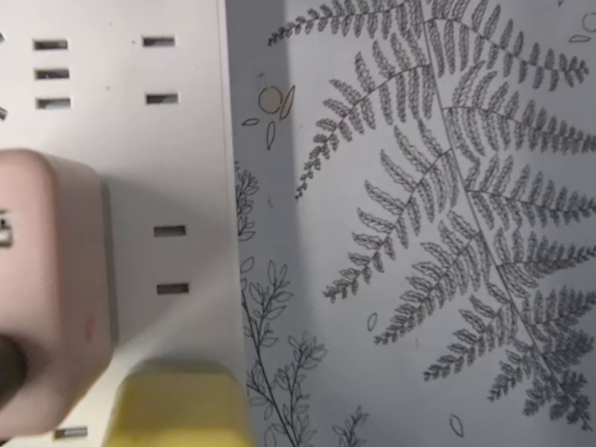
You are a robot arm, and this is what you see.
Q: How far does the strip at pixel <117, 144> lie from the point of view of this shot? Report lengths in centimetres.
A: 11.7 centimetres.
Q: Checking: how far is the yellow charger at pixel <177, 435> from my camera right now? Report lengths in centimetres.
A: 7.9 centimetres.
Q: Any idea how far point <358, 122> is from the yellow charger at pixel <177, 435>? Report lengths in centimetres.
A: 10.8 centimetres.
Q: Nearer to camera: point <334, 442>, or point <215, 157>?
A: Point <215, 157>.
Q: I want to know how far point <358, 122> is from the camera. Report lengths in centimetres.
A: 16.6 centimetres.
